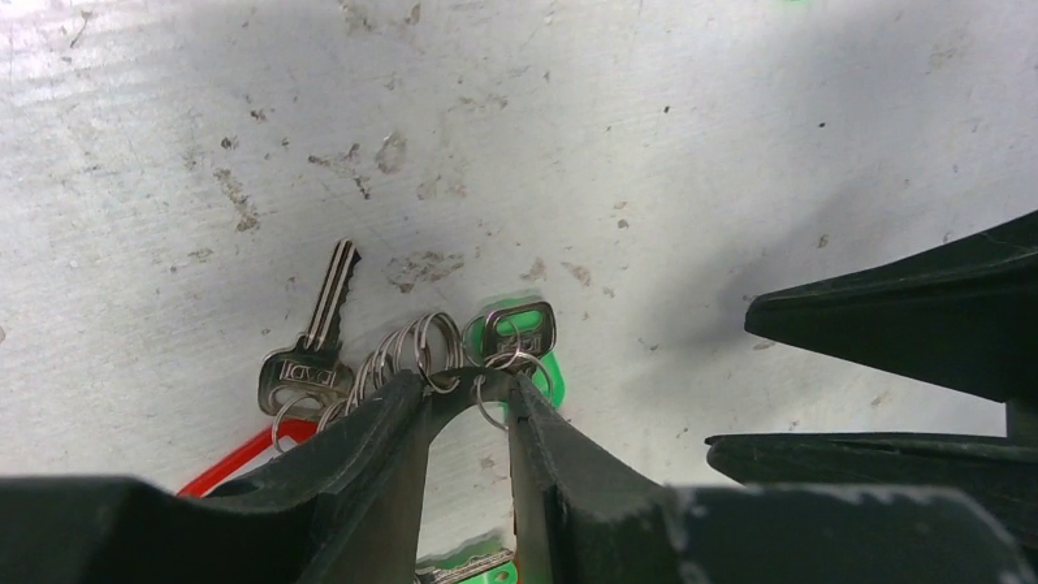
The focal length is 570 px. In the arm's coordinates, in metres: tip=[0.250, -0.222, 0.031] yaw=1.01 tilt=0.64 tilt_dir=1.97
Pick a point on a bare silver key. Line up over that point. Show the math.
Bare silver key: at (305, 371)
Where the gripper would land: (439, 352)
Offset right in the picture ≈ -0.039 m
Offset up in the picture ≈ 0.000 m
Picture right, in the arm's axes = (cos(yaw), sin(yaw)) = (cos(1.01), sin(1.01)) = (0.532, 0.847)
Picture up, in the arm's axes = (-sin(yaw), cos(yaw)) = (-0.847, 0.532)
Move = offset right × picture right + offset up × picture up = -0.039 × (0.532, 0.847) + 0.000 × (-0.847, 0.532) = (-0.021, -0.033) m
Goal = tip + move = (0.250, -0.222) + (-0.021, -0.033) = (0.229, -0.255) m
Length of the move = √((-0.021)² + (-0.033)²) = 0.039 m
Already lined up (within 0.02 m)? 0.039 ≥ 0.02, so no
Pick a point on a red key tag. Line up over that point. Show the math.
Red key tag: at (254, 449)
Where the gripper would land: (439, 352)
Offset right in the picture ≈ -0.055 m
Offset up in the picture ≈ -0.021 m
Picture right, in the arm's axes = (cos(yaw), sin(yaw)) = (cos(1.01), sin(1.01)) = (0.532, 0.847)
Picture up, in the arm's axes = (-sin(yaw), cos(yaw)) = (-0.847, 0.532)
Move = offset right × picture right + offset up × picture up = -0.055 × (0.532, 0.847) + (-0.021) × (-0.847, 0.532) = (-0.011, -0.058) m
Goal = tip + move = (0.250, -0.222) + (-0.011, -0.058) = (0.239, -0.280) m
Length of the move = √((-0.011)² + (-0.058)²) = 0.059 m
Already lined up (within 0.02 m)? 0.059 ≥ 0.02, so no
